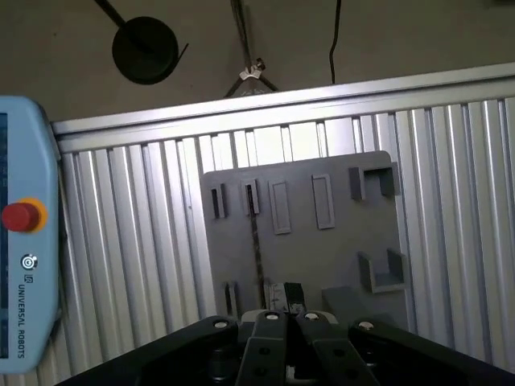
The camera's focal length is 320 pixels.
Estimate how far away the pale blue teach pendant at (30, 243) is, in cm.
33.8
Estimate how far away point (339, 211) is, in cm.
34.4
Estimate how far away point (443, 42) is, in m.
1.117
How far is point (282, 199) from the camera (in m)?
0.339
